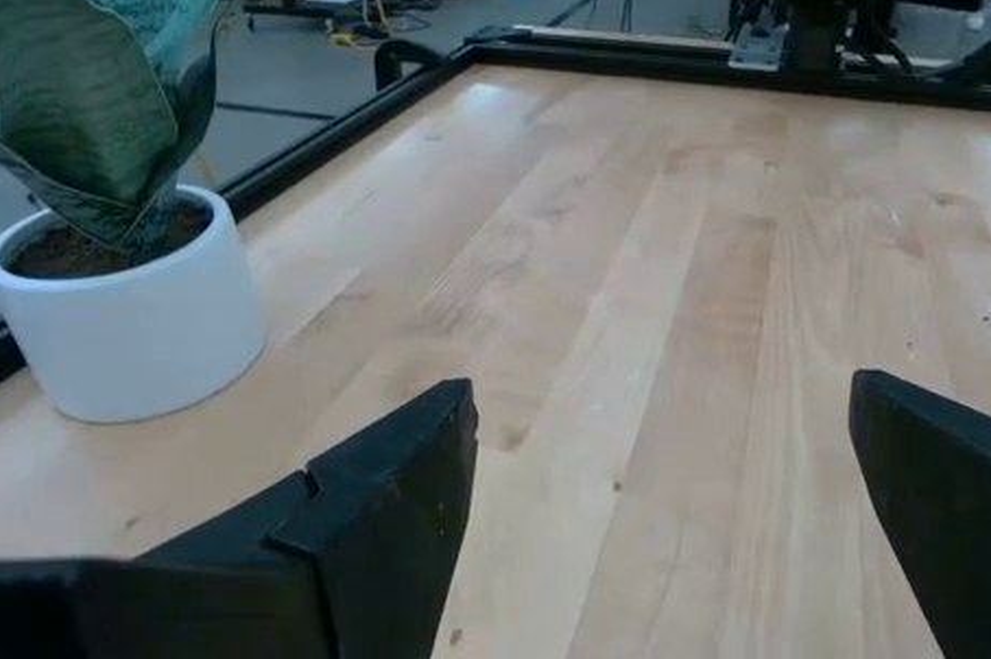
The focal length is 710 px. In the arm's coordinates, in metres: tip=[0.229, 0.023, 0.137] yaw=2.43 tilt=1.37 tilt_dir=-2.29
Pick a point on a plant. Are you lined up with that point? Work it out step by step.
Plant: at (44, 18)
Going straight down, the gripper lands: below the image
Offset right in the image ≈ -0.180 m
Offset up in the image ≈ 0.139 m
Image right, in the arm's axes = (cos(yaw), sin(yaw)) = (cos(2.43), sin(2.43)) = (-0.757, 0.653)
Image up, in the arm's axes = (-sin(yaw), cos(yaw)) = (-0.653, -0.757)
Move = offset right × image right + offset up × image up = -0.180 × (-0.757, 0.653) + 0.139 × (-0.653, -0.757) = (0.045, -0.223) m
Target = tip + move = (0.229, 0.023) + (0.045, -0.223) = (0.274, -0.200) m
Length of the move = √(0.045² + (-0.223)²) = 0.227 m
Lined up (within 0.02 m)? 0.227 ≥ 0.02, so no
